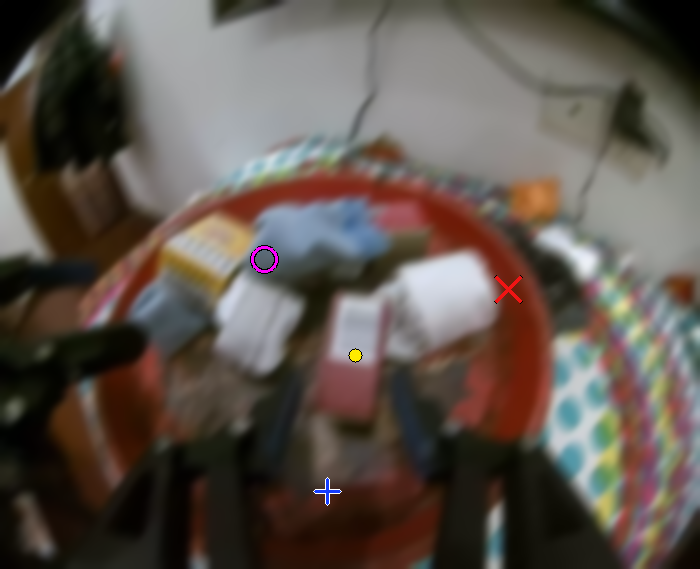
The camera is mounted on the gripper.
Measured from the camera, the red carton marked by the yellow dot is 12.6 cm away.
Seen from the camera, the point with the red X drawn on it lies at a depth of 17.2 cm.
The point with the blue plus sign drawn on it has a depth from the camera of 11.6 cm.
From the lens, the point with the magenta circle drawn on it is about 14.7 cm away.
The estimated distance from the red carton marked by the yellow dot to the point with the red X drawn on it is 12.9 cm.
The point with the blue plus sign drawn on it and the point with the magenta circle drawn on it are 13.3 cm apart.
